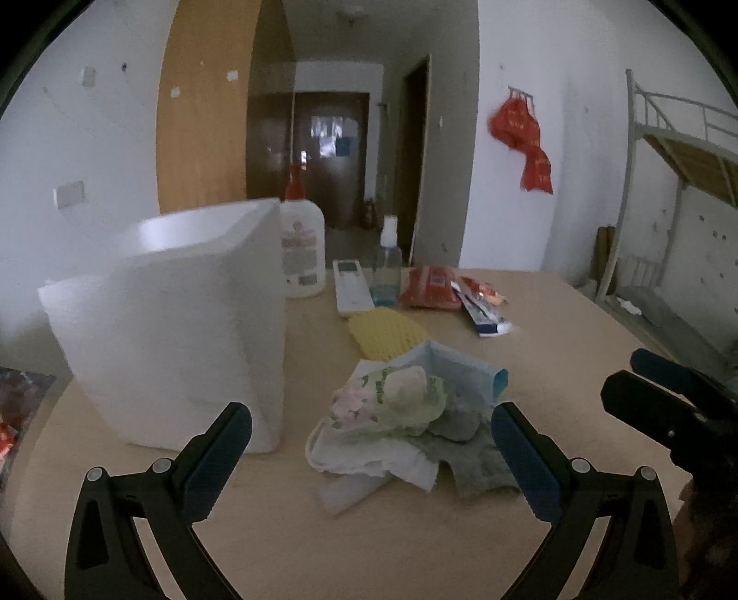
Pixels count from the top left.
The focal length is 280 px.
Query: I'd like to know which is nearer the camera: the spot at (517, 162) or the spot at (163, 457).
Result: the spot at (163, 457)
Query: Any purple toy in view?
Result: no
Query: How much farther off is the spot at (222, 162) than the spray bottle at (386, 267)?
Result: about 853 mm
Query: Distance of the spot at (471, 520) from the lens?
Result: about 153 mm
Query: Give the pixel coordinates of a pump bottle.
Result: (301, 258)
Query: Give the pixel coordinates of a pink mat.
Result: The camera can't see the pink mat from here.
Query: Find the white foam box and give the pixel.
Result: (184, 332)
